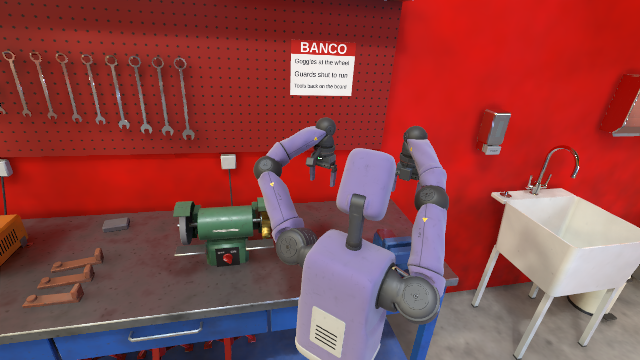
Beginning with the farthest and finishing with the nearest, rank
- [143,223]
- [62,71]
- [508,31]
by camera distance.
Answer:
[508,31]
[143,223]
[62,71]

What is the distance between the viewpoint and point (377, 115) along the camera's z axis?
1.650 m

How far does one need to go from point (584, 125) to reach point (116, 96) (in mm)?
2597

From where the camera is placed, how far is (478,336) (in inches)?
82.14

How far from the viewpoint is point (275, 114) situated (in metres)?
1.533

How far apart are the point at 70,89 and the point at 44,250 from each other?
656 mm

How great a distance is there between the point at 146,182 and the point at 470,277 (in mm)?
2259

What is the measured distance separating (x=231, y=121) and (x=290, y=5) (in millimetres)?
566

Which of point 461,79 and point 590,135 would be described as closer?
point 461,79

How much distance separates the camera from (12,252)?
1.239 metres

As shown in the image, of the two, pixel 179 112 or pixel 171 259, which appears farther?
pixel 179 112

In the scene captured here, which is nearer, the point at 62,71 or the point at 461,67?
the point at 62,71

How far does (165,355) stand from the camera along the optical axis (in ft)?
5.365

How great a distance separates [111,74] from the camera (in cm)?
131.6

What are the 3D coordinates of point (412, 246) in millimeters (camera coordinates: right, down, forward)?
(214, 154, 742)

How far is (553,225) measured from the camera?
2.148 meters

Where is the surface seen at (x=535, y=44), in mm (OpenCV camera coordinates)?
(1138, -716, 1693)

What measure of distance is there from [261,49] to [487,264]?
6.432 feet

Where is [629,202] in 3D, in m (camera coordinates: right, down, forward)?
(2.341, 0.170, 2.424)

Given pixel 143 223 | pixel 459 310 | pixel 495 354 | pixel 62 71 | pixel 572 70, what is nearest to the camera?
pixel 62 71

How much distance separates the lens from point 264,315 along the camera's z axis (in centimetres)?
117.0

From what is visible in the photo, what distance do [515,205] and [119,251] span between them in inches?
85.07

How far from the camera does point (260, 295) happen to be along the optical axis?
114.3 centimetres
